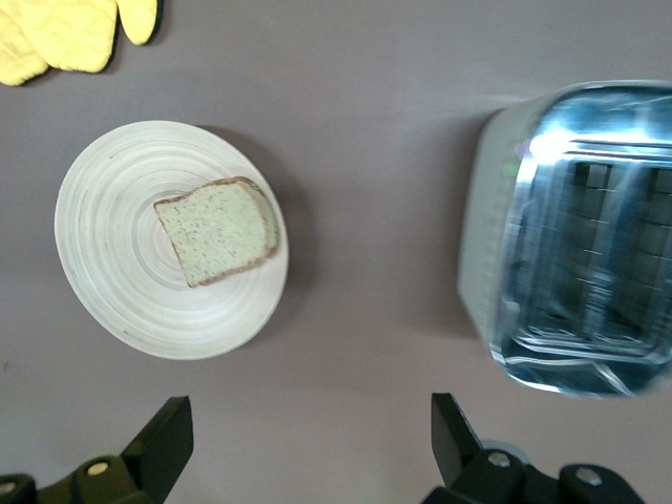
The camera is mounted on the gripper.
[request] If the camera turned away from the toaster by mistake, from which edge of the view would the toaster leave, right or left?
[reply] right
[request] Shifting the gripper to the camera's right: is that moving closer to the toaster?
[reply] yes
